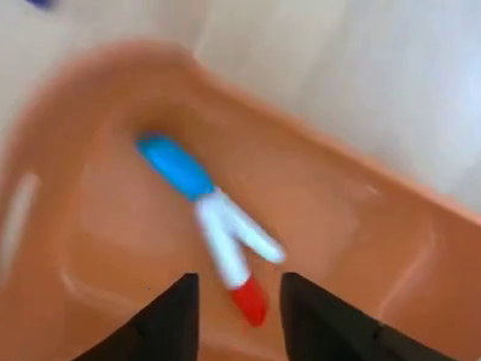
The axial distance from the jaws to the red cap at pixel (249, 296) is 8.2 cm.
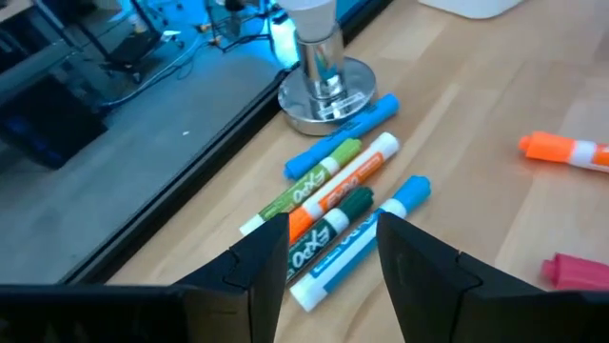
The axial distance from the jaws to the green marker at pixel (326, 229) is 9.0 cm.
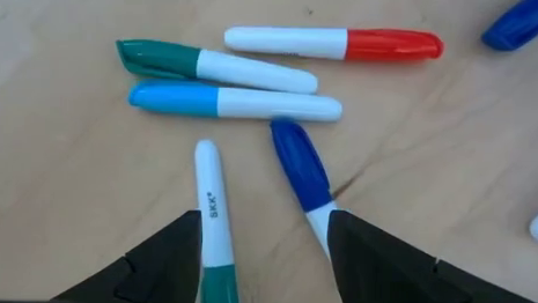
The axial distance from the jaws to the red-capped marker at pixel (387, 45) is 6.3 cm.
